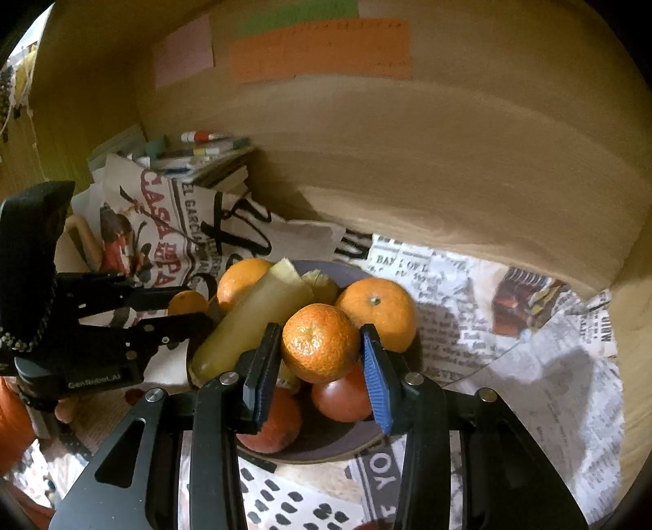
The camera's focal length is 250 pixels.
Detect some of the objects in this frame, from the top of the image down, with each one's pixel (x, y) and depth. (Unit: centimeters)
red and white marker: [189, 137], 29.2 cm
printed fabric bag: [157, 230], 27.0 cm
red tomato: [346, 399], 13.6 cm
red tomato: [283, 425], 12.4 cm
dark round bowl: [321, 438], 14.1 cm

